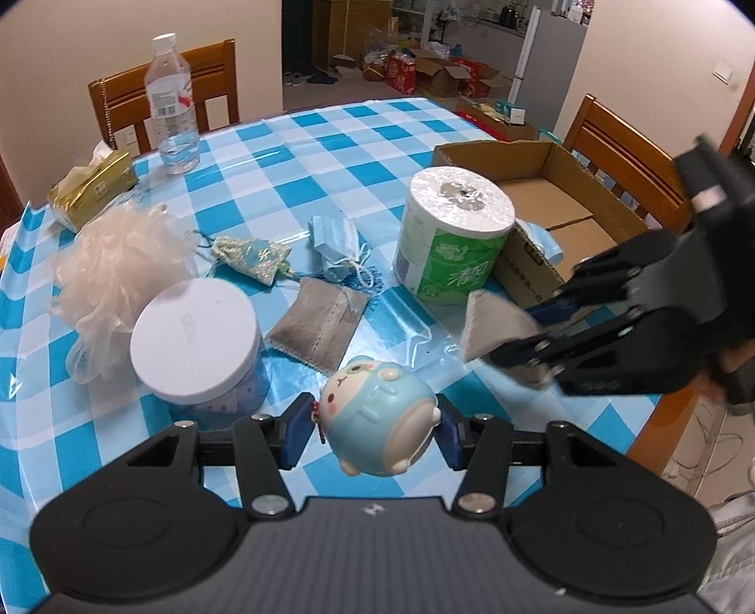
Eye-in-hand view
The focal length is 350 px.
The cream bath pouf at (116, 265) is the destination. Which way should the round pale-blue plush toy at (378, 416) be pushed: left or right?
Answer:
left
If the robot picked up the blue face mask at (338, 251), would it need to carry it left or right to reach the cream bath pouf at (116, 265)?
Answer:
left
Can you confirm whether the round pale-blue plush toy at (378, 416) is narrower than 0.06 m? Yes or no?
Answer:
yes
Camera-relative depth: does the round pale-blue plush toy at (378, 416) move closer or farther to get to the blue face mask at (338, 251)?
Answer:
farther
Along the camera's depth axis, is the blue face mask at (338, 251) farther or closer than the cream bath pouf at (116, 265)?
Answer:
farther
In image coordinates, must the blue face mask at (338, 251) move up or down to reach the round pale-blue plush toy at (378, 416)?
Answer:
down
